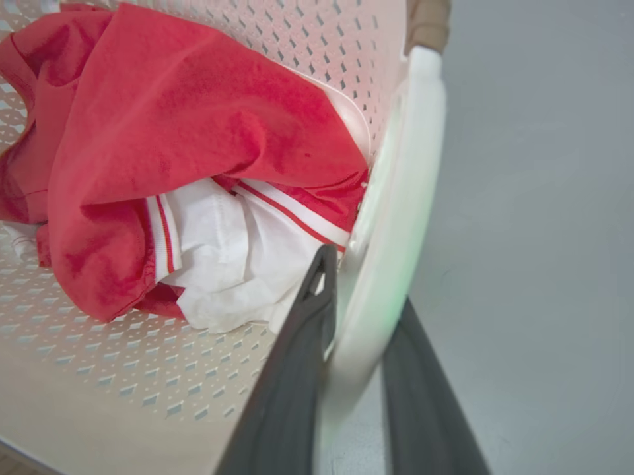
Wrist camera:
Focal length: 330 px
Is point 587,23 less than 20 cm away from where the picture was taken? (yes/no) No
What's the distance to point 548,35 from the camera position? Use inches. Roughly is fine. 11 in
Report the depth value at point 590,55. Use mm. 270 mm
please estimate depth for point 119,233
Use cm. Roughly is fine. 21 cm
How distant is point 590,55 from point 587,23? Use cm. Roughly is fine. 3 cm
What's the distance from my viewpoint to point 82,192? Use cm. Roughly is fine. 20 cm
